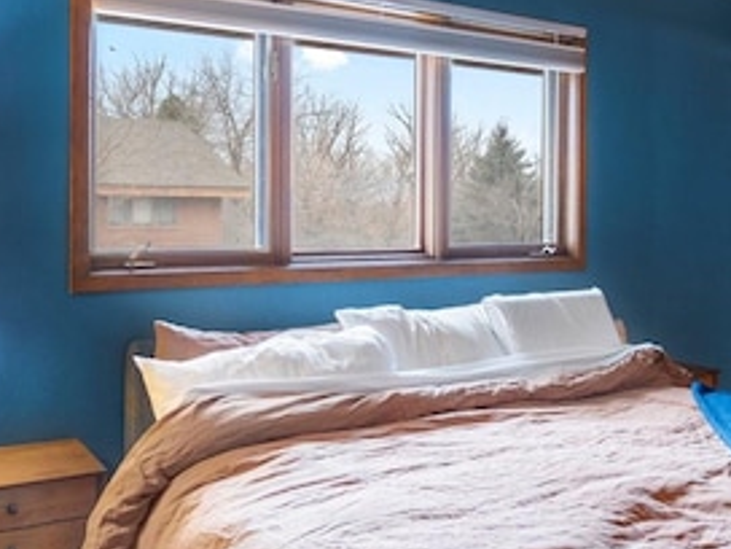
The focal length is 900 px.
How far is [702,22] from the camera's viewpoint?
14.2ft

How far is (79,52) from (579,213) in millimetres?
2168

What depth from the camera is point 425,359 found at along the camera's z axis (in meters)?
2.98

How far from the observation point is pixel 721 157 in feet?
14.5

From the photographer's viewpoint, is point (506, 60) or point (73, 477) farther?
point (506, 60)

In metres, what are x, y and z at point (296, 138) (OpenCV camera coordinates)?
(-0.24, -0.50, 3.27)

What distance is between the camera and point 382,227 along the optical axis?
351cm

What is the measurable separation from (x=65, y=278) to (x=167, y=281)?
0.31 metres

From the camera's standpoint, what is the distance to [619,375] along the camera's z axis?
3001mm

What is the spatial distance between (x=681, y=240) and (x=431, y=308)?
5.00ft

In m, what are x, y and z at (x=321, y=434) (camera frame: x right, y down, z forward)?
(-0.11, 0.42, 2.43)

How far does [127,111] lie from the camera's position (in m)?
2.98

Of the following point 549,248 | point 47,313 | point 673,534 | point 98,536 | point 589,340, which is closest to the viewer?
point 673,534

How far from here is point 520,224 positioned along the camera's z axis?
3870 mm

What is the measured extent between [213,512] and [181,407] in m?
0.42

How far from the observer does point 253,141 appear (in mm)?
3200

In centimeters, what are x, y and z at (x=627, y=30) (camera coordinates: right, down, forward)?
(122, -113, 403)

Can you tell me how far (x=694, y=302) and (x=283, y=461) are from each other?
2.82 meters

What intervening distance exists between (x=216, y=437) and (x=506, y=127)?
2082mm

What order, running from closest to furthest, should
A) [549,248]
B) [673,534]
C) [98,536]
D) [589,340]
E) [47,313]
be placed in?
[673,534] < [98,536] < [47,313] < [589,340] < [549,248]

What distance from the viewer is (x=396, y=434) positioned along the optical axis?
246cm

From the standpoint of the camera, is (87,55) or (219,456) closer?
(219,456)

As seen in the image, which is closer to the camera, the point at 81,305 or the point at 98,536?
the point at 98,536
